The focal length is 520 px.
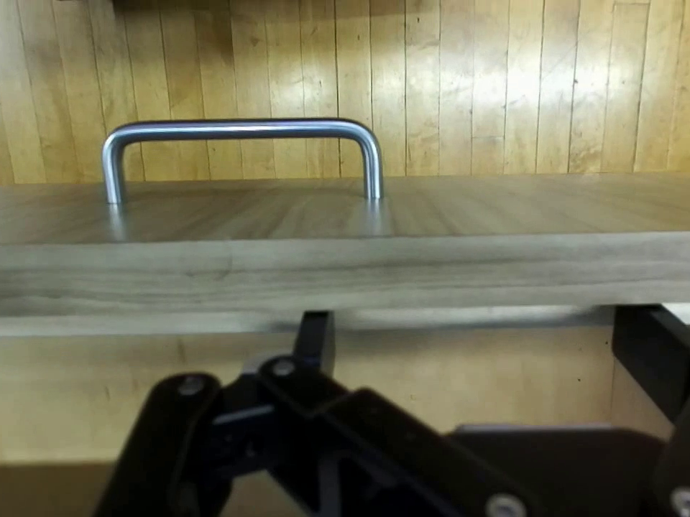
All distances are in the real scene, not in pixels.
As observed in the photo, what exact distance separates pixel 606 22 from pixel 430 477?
3.167 feet

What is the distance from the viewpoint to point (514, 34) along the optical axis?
850 mm

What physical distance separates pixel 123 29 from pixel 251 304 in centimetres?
90.3

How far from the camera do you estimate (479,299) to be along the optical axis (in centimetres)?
14.4

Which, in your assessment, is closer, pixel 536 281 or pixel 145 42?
pixel 536 281

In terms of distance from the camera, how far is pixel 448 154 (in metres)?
0.905

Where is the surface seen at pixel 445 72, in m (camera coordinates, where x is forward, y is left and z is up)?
(0.871, -0.169, 0.314)

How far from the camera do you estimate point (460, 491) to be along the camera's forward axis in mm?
71

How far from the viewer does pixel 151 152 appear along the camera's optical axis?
3.070 feet

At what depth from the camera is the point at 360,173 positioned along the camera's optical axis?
0.920 metres

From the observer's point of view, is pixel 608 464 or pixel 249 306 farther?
pixel 249 306

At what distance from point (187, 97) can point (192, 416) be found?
897mm

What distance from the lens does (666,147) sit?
877mm

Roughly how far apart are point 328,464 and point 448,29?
34.80 inches

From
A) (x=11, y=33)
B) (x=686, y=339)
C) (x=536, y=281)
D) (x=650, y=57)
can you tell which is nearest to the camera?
(x=686, y=339)

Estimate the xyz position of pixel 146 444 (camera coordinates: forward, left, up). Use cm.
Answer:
(9.2, 3.4, -3.2)

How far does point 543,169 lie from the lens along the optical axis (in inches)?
35.43

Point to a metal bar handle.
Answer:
[237, 130]
